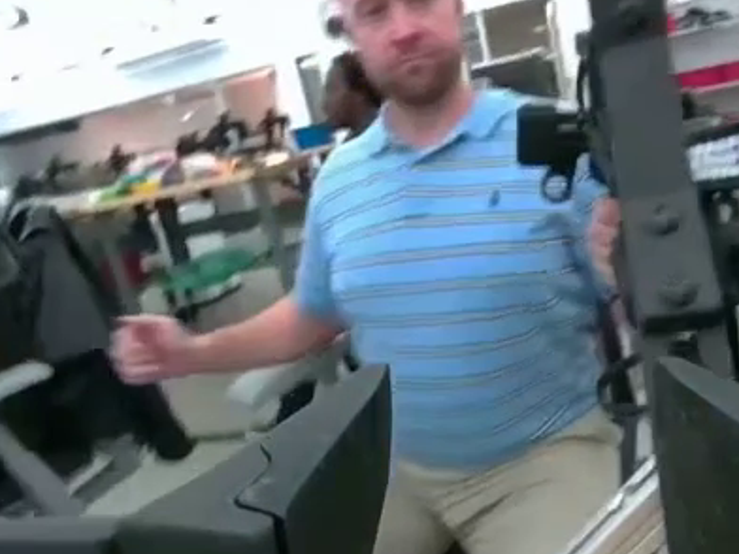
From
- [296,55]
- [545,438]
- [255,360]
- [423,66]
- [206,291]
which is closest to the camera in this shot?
[423,66]

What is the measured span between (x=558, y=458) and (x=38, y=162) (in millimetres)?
5647

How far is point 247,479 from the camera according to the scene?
0.221 feet

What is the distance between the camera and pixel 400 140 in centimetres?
76.5

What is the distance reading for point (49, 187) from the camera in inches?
199.52

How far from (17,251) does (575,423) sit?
0.793 meters

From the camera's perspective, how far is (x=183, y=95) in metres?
5.292

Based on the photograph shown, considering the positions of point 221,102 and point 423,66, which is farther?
point 221,102

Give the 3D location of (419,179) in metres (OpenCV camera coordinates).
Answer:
(0.062, -0.117, 0.736)

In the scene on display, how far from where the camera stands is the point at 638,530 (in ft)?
0.689

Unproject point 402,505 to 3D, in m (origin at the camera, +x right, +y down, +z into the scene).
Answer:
(0.048, 0.318, 0.851)

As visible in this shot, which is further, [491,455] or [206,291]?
[206,291]

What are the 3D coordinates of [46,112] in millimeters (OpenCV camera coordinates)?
(-2652, -1376, 5485)

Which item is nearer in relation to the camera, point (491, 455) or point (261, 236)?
point (491, 455)

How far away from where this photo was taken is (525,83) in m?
3.777

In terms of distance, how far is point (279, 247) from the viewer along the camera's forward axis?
421.3 cm

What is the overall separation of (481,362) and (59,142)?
18.065ft

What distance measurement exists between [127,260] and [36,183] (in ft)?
4.220

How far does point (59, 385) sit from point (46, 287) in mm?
219

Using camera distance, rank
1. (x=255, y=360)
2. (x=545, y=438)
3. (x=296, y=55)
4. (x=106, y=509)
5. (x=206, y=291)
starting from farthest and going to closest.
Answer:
(x=296, y=55) > (x=206, y=291) > (x=106, y=509) > (x=255, y=360) > (x=545, y=438)

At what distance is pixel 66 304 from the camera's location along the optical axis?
140.5 cm

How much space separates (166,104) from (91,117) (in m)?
0.629

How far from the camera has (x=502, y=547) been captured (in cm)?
73.4
